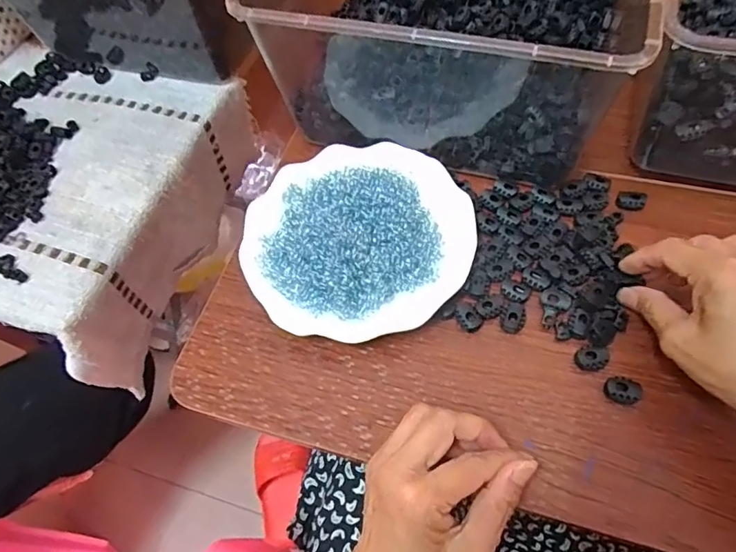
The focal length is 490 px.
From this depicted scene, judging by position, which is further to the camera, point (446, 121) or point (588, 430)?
point (446, 121)

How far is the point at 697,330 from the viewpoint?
29.3 centimetres

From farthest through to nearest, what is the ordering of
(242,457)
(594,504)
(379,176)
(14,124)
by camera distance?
(242,457) > (14,124) > (379,176) > (594,504)

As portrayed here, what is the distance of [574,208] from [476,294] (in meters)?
0.115

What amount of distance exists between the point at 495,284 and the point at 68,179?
1.471 feet

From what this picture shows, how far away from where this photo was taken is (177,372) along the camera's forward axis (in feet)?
1.242

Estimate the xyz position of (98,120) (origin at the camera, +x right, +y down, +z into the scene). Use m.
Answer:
(-0.308, -0.178, 0.567)

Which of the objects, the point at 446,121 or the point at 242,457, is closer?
the point at 446,121

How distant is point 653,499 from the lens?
308mm

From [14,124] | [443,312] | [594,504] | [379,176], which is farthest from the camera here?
[14,124]

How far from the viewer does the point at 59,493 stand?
2.674ft

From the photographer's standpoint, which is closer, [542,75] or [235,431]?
[542,75]

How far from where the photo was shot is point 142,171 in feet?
1.706

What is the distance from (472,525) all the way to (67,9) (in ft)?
2.387

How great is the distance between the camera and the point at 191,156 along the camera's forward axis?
0.544 meters

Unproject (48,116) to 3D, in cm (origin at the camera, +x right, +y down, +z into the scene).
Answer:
(-36.7, -18.3, 56.9)

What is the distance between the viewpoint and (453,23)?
0.488m

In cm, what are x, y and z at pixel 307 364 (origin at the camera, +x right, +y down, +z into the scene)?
(-4.5, 6.7, 37.3)

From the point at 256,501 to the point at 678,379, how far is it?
2.159ft

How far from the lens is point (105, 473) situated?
847mm

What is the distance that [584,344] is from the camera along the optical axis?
354mm

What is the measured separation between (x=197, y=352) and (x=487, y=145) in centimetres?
30.2

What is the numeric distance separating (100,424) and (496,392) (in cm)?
43.9
